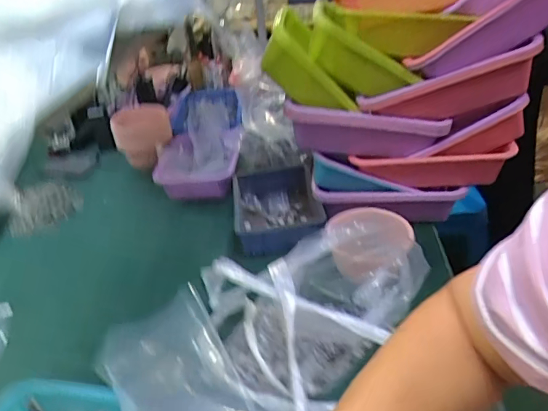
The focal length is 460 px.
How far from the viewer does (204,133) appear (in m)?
1.179

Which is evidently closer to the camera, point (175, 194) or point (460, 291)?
point (460, 291)

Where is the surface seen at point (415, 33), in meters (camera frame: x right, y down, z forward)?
(0.218, -0.265, 0.706)

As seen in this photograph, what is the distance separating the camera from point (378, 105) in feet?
2.379

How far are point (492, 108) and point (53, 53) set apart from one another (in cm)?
62.9

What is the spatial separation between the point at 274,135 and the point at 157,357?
1.714 ft

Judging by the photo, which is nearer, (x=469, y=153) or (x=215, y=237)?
(x=469, y=153)

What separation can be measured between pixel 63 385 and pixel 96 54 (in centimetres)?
44.0

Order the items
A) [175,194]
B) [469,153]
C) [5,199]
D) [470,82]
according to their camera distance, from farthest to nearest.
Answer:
1. [175,194]
2. [469,153]
3. [470,82]
4. [5,199]

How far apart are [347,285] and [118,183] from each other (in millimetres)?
785

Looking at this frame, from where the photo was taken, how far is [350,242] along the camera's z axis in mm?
672

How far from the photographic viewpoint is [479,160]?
77.4 centimetres

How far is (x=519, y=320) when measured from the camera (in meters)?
0.267

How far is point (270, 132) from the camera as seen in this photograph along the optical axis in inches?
39.86

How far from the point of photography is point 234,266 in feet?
2.039

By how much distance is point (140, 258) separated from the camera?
3.356ft

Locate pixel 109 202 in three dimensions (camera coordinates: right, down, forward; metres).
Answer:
(-0.411, -0.008, 1.148)

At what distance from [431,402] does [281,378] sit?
0.347 metres

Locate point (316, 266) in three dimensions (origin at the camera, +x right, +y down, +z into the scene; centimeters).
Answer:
(6.2, 9.0, 67.8)

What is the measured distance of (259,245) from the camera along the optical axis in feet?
2.892

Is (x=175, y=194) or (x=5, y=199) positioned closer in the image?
(x=5, y=199)

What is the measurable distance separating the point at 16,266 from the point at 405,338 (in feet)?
3.098

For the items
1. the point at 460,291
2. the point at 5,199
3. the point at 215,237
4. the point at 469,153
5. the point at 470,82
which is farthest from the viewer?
the point at 215,237
